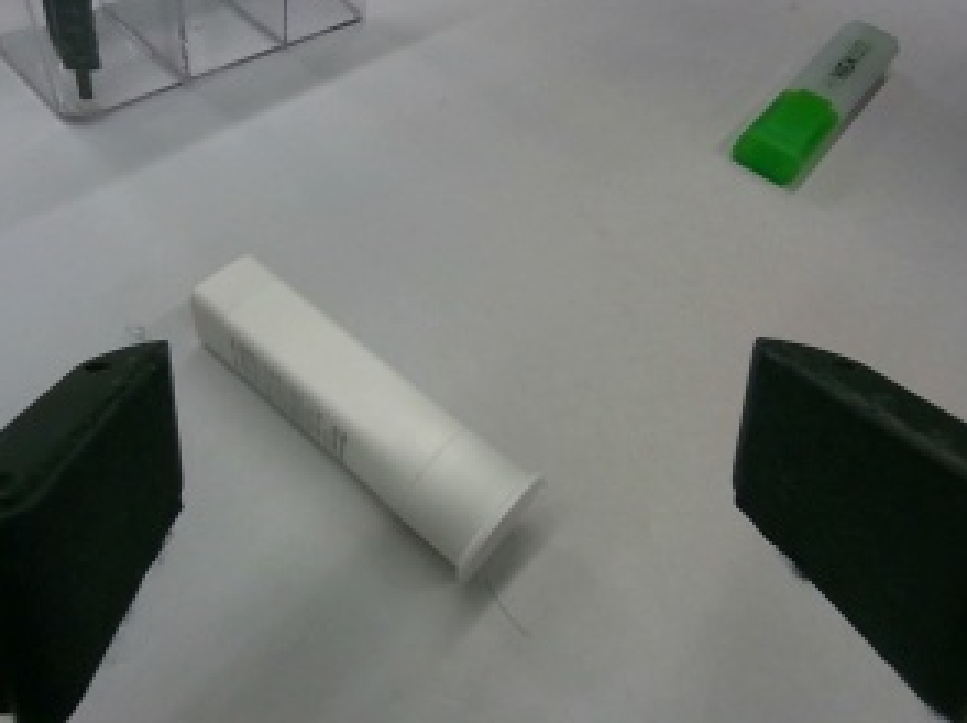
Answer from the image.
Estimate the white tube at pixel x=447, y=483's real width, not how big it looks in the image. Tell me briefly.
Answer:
roughly 1 in
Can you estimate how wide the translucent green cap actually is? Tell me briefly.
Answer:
Approximately 1 in.
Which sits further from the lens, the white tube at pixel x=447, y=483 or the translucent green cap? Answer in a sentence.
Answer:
I think the translucent green cap.
